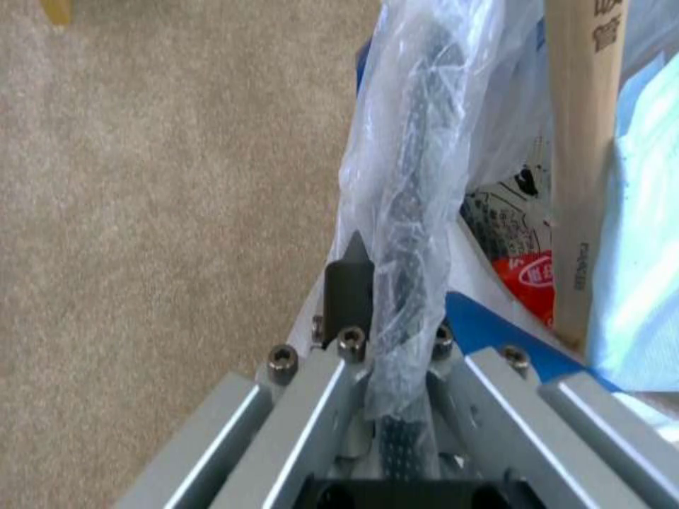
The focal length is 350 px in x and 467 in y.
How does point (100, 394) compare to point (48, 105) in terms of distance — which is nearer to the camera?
point (100, 394)

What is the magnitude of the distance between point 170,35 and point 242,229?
10.68 inches

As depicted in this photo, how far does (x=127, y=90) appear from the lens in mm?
495

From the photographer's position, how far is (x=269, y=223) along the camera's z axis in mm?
474

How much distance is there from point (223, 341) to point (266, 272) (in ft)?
0.27

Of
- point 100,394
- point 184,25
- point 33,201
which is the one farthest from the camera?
point 184,25

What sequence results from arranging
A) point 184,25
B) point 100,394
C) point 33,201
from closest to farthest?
point 100,394
point 33,201
point 184,25

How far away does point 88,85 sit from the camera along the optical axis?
1.602ft

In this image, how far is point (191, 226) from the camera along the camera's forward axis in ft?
1.50

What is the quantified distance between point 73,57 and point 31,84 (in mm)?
60

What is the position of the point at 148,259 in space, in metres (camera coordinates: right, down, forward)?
(-0.241, 0.002, 0.438)

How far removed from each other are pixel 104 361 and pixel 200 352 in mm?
107

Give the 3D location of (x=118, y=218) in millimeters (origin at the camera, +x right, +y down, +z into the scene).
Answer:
(-285, -37, 445)

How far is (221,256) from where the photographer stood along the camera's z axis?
45.3cm

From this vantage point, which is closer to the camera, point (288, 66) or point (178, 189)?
point (178, 189)

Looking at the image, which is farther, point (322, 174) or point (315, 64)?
point (315, 64)

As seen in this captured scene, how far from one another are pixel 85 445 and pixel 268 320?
0.724 ft

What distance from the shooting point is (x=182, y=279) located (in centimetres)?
43.8

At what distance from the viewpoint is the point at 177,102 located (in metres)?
0.50

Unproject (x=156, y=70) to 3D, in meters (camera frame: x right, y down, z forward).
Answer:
(-0.270, -0.208, 0.511)

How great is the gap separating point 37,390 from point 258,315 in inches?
9.76

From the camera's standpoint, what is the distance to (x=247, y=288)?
1.467ft

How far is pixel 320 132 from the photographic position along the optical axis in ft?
1.72
